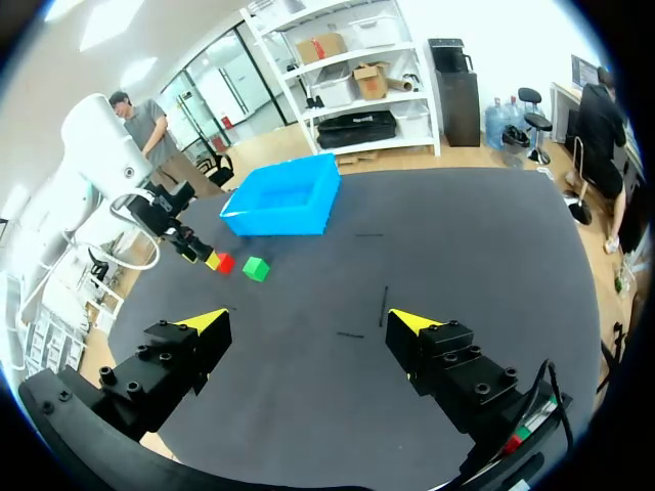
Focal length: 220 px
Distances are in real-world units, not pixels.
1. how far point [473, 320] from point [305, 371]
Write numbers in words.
Two hundred nineteen millimetres
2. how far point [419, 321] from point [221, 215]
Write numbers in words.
Four hundred thirty-five millimetres
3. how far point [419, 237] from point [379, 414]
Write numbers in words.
Two hundred fifty-two millimetres
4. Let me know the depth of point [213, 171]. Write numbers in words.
Two thousand twenty-one millimetres
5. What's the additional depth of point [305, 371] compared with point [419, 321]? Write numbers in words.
One hundred fifty-two millimetres
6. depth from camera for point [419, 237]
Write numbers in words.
Three hundred five millimetres
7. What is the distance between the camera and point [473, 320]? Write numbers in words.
One hundred ninety-six millimetres
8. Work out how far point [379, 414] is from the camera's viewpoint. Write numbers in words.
One hundred seventy-two millimetres
